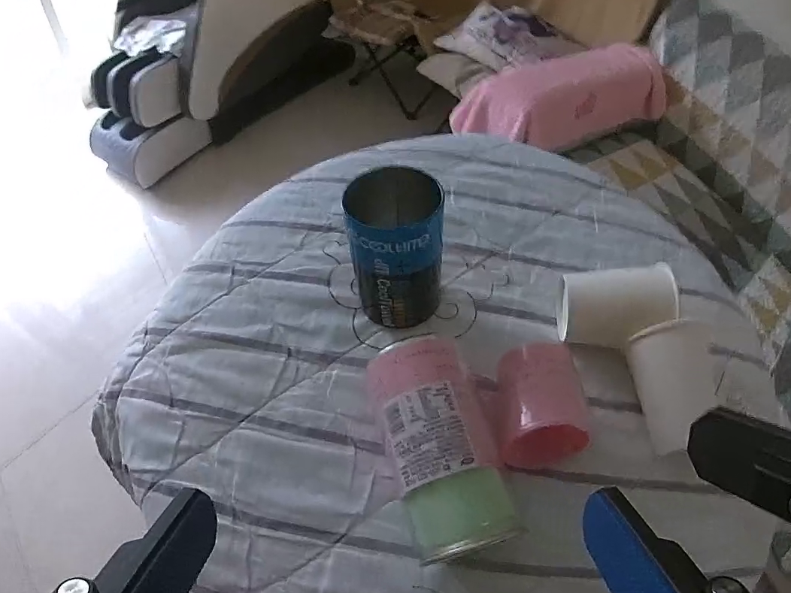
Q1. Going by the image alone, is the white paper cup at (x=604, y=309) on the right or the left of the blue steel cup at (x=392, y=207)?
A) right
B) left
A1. A)

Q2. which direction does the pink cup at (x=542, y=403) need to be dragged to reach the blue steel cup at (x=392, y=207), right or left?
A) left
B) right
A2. A)

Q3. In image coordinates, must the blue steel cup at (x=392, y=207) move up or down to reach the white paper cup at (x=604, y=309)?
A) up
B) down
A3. B)

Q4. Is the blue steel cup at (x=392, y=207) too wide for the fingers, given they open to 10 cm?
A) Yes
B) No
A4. B)

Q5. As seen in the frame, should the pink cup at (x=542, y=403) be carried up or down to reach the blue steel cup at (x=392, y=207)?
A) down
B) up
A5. B)

